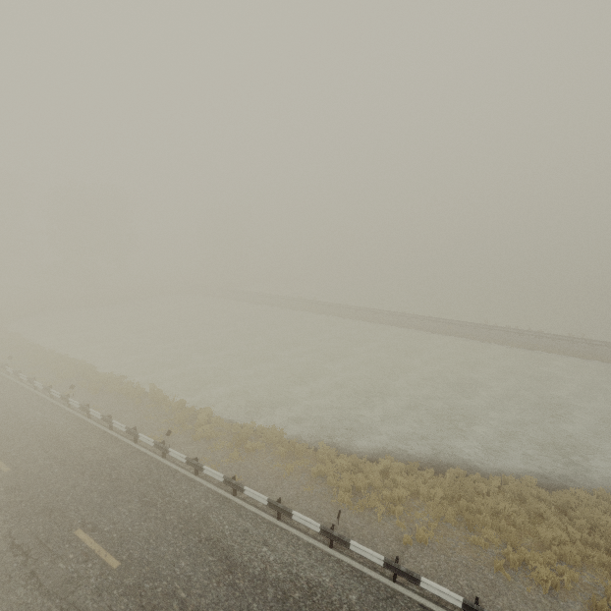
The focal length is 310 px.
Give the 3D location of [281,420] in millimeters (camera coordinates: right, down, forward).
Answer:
(-1354, 6532, 17800)

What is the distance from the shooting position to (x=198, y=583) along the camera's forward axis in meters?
8.73

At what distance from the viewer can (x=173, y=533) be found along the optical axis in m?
10.2

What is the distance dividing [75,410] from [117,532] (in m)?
9.99

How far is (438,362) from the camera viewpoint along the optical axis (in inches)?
1081

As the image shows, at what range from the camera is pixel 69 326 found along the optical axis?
34.8m

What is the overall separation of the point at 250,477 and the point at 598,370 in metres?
30.2

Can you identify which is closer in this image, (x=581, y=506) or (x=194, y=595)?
(x=194, y=595)

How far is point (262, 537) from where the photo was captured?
10180 mm

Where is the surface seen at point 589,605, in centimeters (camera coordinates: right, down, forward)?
(785, 829, 865)

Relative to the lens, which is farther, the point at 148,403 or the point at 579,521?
the point at 148,403

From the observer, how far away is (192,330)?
35.0 metres

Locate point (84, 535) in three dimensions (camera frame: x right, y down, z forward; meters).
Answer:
(-6.96, 7.28, 10.03)

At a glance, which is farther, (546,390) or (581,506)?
(546,390)

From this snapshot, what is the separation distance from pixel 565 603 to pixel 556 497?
4.13 meters

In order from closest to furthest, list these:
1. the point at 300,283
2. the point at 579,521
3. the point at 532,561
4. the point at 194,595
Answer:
1. the point at 194,595
2. the point at 532,561
3. the point at 579,521
4. the point at 300,283

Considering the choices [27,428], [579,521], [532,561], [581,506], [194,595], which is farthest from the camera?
[27,428]
